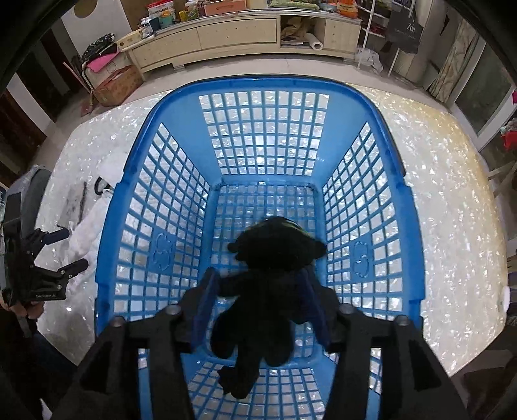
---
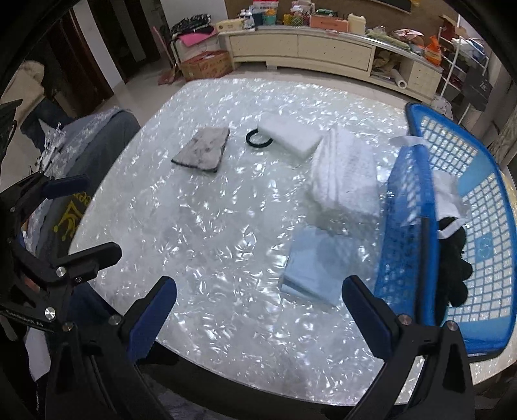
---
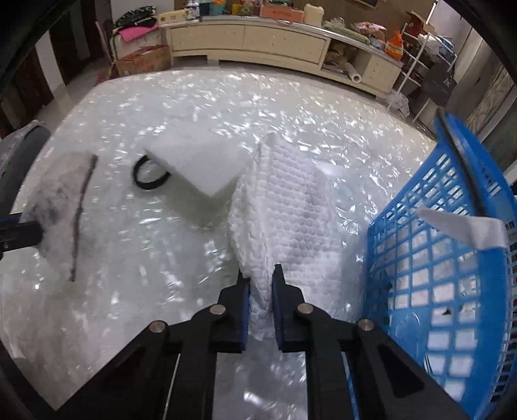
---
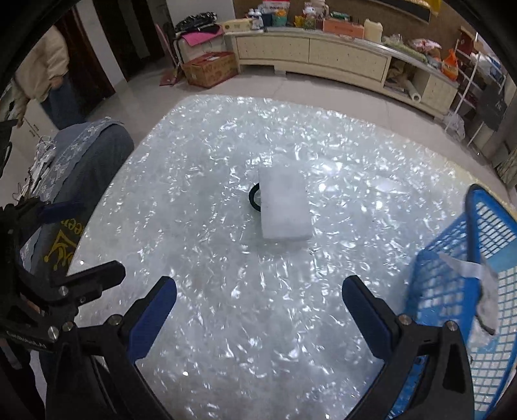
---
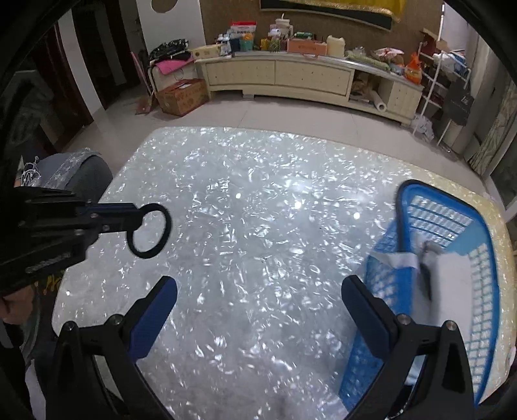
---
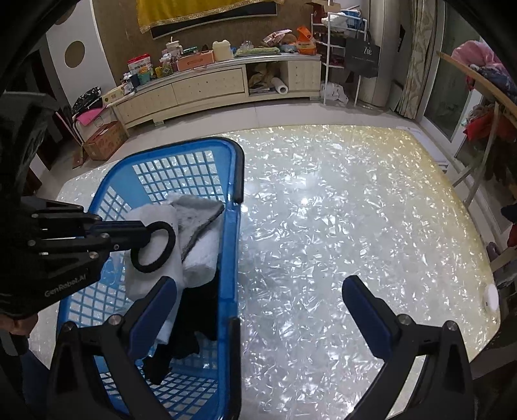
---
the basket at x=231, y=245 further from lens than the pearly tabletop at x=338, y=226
no

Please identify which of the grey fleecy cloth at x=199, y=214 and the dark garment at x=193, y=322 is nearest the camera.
Pretty sure it's the dark garment.

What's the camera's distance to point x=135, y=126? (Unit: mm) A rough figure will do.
That's 1429 millimetres.

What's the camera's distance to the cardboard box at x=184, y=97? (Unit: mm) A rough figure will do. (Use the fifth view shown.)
Around 1208 millimetres.

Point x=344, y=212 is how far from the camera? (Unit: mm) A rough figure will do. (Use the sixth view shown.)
Approximately 290 millimetres.

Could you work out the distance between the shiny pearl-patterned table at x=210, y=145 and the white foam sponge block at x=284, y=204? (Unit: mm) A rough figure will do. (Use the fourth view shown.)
roughly 181 millimetres

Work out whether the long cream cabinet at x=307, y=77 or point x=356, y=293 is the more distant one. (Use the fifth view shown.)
The long cream cabinet at x=307, y=77, it's more distant.

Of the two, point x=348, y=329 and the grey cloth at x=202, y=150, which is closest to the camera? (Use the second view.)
point x=348, y=329

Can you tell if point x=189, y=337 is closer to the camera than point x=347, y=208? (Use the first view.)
yes

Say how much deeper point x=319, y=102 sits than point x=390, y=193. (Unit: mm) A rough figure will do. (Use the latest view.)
by 1092 millimetres

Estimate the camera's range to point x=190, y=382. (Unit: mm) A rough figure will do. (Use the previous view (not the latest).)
I'd say 177 millimetres.

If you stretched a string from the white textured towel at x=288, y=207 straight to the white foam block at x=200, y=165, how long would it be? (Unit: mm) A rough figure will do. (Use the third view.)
Approximately 87 millimetres.

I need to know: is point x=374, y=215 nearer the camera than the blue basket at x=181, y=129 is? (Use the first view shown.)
yes

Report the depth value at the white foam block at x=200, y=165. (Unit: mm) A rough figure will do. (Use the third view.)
165 millimetres from the camera.

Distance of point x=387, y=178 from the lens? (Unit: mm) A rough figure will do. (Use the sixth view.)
About 324 millimetres.

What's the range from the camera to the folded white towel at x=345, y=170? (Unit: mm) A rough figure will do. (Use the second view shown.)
233 millimetres from the camera.

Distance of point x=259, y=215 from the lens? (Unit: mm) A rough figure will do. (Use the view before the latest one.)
Depth: 302 millimetres.

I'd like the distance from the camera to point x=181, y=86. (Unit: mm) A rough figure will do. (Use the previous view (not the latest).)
Roughly 1231 millimetres from the viewpoint.

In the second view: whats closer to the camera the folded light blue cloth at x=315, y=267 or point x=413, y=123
Point x=413, y=123 is closer to the camera.

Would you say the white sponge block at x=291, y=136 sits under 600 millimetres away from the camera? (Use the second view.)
yes

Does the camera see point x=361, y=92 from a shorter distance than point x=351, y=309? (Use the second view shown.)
no

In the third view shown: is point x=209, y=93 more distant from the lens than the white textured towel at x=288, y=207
yes

